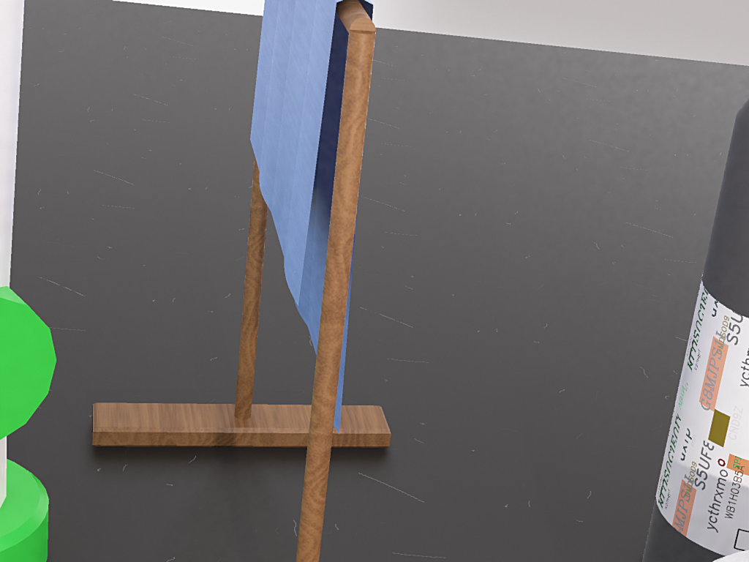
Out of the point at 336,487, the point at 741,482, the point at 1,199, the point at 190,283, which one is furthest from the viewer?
the point at 190,283

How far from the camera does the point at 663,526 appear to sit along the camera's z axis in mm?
703

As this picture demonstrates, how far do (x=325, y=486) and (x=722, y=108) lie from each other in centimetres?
107.1

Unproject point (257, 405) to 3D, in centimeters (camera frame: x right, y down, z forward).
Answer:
(-6.4, 6.9, 81.8)

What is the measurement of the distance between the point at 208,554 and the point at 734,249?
282mm

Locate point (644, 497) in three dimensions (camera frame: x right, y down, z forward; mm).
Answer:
(145, 116, 795)

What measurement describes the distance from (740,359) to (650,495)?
0.567 ft

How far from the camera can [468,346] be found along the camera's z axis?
3.095ft

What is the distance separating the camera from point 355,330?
3.108 ft

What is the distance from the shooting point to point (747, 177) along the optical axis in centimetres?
62.7

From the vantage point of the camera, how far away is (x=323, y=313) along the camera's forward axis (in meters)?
0.530

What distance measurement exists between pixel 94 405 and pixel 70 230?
275 millimetres

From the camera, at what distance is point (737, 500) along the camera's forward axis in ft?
2.180

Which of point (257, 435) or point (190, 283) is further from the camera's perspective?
point (190, 283)

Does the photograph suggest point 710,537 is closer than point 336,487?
Yes

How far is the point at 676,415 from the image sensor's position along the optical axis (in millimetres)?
691

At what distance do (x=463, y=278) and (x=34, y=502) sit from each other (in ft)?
1.467

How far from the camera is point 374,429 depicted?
808 mm

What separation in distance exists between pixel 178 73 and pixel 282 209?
86.5 centimetres

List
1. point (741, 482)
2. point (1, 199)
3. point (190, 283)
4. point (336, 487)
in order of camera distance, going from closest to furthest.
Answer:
1. point (1, 199)
2. point (741, 482)
3. point (336, 487)
4. point (190, 283)

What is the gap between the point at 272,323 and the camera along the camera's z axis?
3.095 feet

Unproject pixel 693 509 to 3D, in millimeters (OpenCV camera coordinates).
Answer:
(146, 105, 681)
